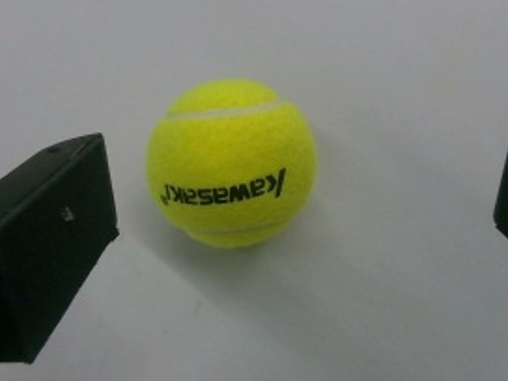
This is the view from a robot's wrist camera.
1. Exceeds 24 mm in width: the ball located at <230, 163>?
Yes.
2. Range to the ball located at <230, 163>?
The ball located at <230, 163> has a depth from the camera of 132 mm.
